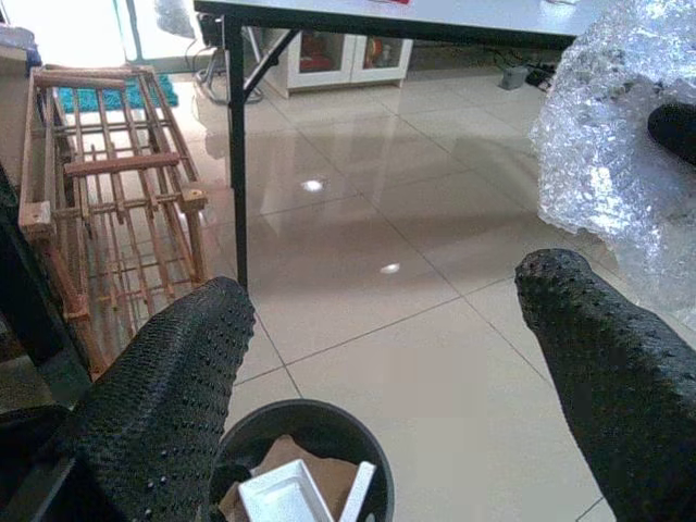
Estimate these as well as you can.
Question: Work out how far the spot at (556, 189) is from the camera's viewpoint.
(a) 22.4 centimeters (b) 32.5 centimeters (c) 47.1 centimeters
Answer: (a)

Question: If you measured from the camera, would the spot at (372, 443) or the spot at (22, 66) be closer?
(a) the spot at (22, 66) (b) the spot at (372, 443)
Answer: (b)

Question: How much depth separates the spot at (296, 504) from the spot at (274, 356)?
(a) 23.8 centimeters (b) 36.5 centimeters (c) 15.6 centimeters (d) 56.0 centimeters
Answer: (b)

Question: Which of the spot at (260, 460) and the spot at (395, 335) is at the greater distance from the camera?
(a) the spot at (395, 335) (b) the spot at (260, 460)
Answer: (a)

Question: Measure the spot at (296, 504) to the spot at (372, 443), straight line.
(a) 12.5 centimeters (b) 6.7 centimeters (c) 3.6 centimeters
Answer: (a)

